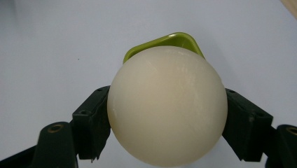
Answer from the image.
How far from the camera would you say the ball at [167, 106] is?
70 mm.
What's the depth to the surface at [119, 76]?
78 mm.
How far is the surface at [261, 17] from where the picture was taken?
235 mm.
Which has the lower depth value, the surface at [261, 128] or the surface at [285, 13]?
The surface at [261, 128].
Given 100 mm, is the surface at [198, 76] nearer the camera than that?
Yes.
How far do you reckon the surface at [198, 76] is from the ball at [167, 106]?
21 mm.
How long would a straight line from the surface at [261, 128] to the surface at [164, 99] be?
44 mm.
